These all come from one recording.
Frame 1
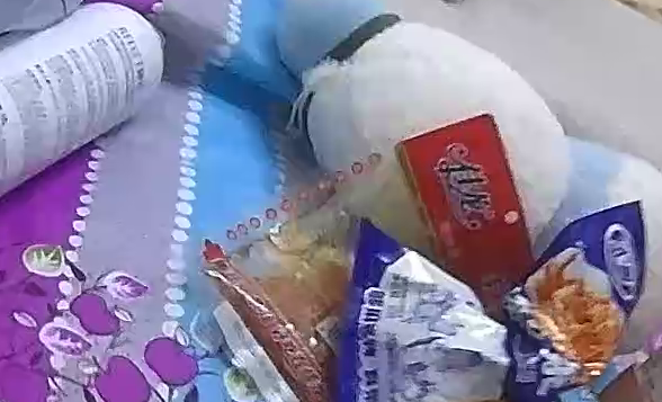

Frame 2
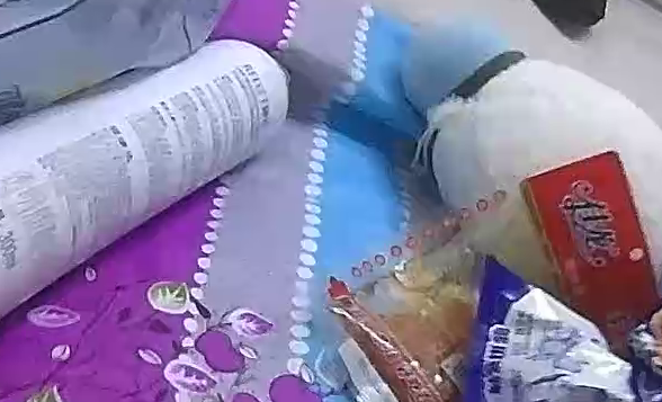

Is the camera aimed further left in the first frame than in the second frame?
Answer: no
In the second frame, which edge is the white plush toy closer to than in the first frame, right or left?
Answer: right
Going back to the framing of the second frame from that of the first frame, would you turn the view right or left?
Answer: left
